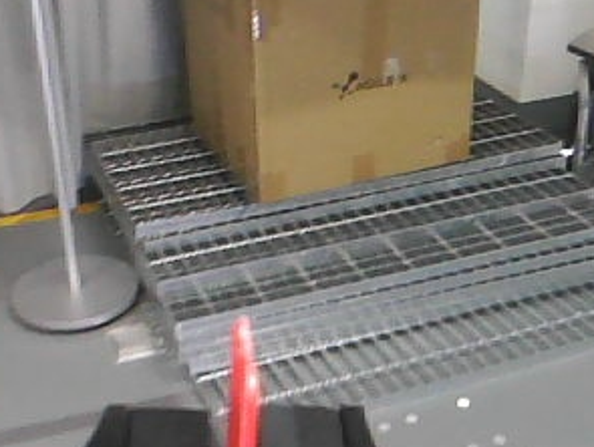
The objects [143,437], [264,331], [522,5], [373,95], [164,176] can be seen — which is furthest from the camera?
[522,5]

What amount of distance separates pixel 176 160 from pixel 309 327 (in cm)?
55.7

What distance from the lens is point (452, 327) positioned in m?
1.925

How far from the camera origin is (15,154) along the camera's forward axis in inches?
90.49

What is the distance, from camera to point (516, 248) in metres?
1.968

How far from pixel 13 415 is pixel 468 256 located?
2.956 ft

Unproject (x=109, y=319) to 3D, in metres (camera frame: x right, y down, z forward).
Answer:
(-0.373, 0.191, 1.956)

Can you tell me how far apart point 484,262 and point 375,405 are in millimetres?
399

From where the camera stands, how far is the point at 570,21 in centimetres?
258.9

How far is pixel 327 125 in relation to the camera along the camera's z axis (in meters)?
1.933

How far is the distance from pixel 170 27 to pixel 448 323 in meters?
0.999

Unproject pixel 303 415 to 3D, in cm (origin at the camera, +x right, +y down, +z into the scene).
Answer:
(0.1, 2.2, 11.3)

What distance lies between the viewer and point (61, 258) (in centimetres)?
215.2

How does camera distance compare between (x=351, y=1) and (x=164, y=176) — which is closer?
(x=351, y=1)

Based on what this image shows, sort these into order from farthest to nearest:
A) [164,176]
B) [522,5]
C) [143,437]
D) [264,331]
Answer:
[522,5] → [164,176] → [264,331] → [143,437]

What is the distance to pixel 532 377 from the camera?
1.818 meters

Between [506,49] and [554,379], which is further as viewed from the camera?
[506,49]

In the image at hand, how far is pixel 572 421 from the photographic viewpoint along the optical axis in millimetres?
1710

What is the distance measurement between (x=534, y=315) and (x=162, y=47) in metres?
1.087

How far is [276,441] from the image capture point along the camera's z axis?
0.359 ft

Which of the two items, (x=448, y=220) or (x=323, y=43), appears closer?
(x=323, y=43)

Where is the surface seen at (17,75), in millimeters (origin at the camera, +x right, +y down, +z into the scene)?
(-633, -335, 2217)

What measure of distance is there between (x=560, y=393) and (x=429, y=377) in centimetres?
22.5
